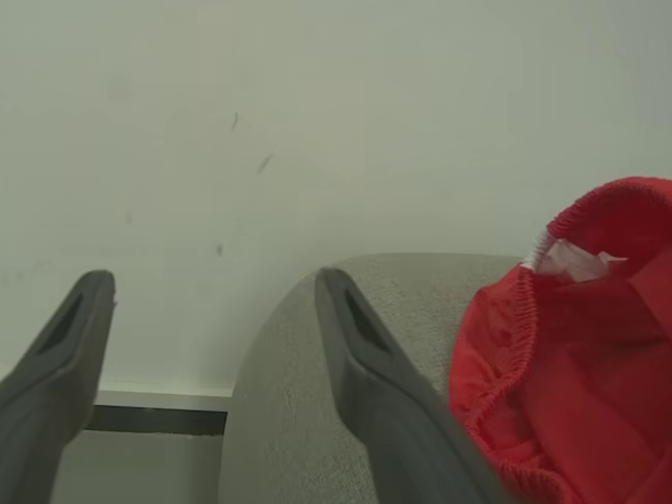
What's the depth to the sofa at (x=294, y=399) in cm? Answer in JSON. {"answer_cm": 28.3}
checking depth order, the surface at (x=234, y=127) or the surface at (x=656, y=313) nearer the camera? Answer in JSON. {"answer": "surface at (x=656, y=313)"}
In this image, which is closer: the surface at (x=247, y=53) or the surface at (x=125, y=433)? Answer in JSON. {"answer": "surface at (x=247, y=53)"}
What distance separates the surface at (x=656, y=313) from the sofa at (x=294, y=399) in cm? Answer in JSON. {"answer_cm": 17.2}
